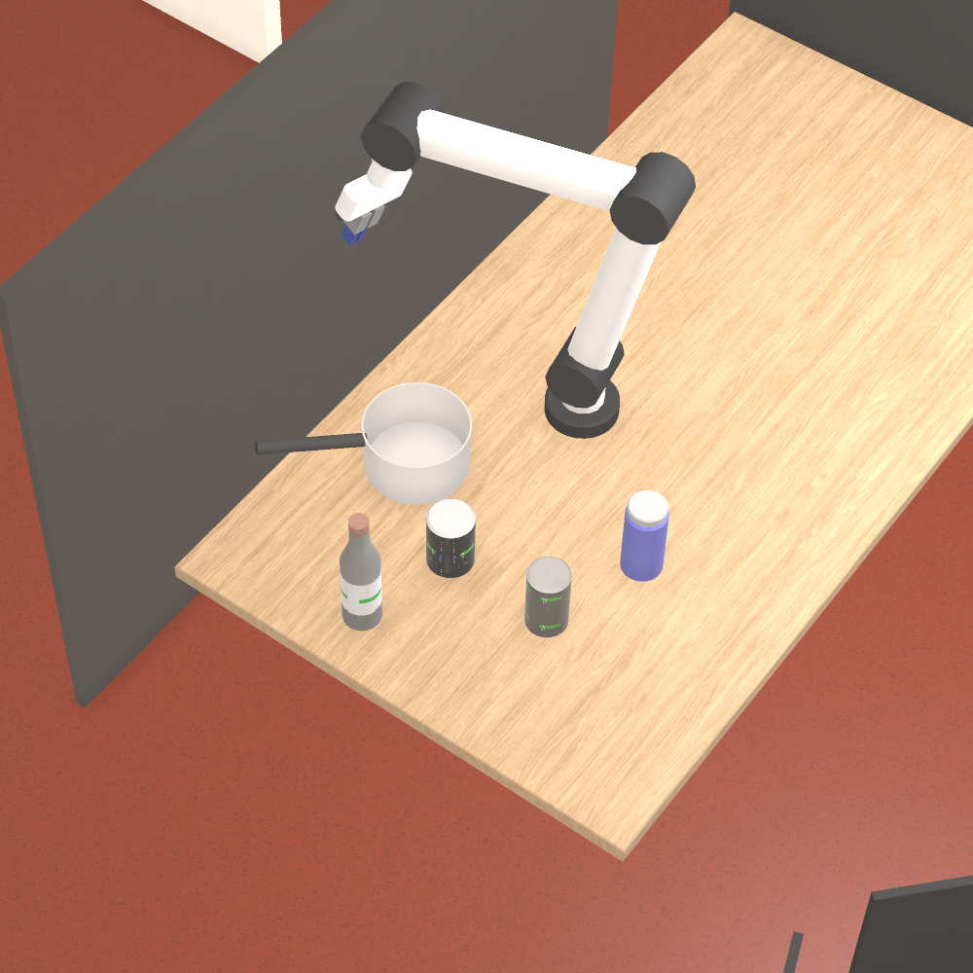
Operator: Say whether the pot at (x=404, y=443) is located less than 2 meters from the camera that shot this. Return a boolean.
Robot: False
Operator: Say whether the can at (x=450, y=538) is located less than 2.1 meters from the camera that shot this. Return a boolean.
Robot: False
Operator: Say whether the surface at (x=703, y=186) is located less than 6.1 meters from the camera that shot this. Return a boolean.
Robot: True
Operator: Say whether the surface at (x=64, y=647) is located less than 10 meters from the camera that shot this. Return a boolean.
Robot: True
